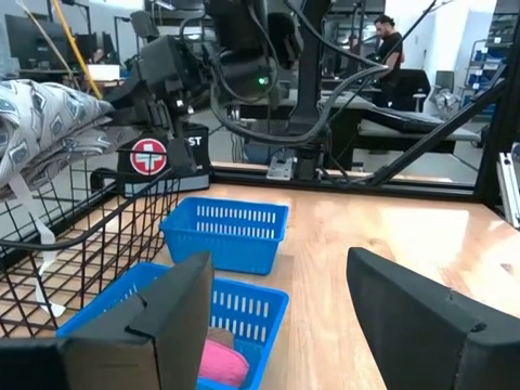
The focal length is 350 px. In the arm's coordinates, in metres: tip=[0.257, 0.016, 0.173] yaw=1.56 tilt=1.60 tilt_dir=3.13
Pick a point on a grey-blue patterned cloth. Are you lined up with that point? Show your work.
Grey-blue patterned cloth: at (14, 128)
Where the gripper would land if lowered vertically: below the picture
Error right in the picture ≈ -0.199 m
Error up in the picture ≈ 0.185 m
Picture right, in the arm's axes = (cos(yaw), sin(yaw)) = (cos(1.56), sin(1.56)) = (0.011, 1.000)
Picture up, in the arm's axes = (-sin(yaw), cos(yaw)) = (-1.000, 0.011)
Move = error right × picture right + error up × picture up = -0.199 × (0.011, 1.000) + 0.185 × (-1.000, 0.011) = (-0.187, -0.197) m
New position = tip + move = (0.257, 0.016) + (-0.187, -0.197) = (0.070, -0.181) m
Distance to move = √((-0.187)² + (-0.197)²) = 0.272 m
Lined up (within 0.02 m)? 0.272 ≥ 0.02, so no
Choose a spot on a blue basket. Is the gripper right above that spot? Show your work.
Blue basket: at (199, 218)
Where the gripper would land if lowered vertically: below the picture
Error right in the picture ≈ -0.077 m
Error up in the picture ≈ 0.381 m
Picture right, in the arm's axes = (cos(yaw), sin(yaw)) = (cos(1.56), sin(1.56)) = (0.011, 1.000)
Picture up, in the arm's axes = (-sin(yaw), cos(yaw)) = (-1.000, 0.011)
Move = error right × picture right + error up × picture up = -0.077 × (0.011, 1.000) + 0.381 × (-1.000, 0.011) = (-0.382, -0.073) m
New position = tip + move = (0.257, 0.016) + (-0.382, -0.073) = (-0.125, -0.057) m
Distance to move = √((-0.382)² + (-0.073)²) = 0.389 m
Lined up (within 0.02 m)? 0.389 ≥ 0.02, so no
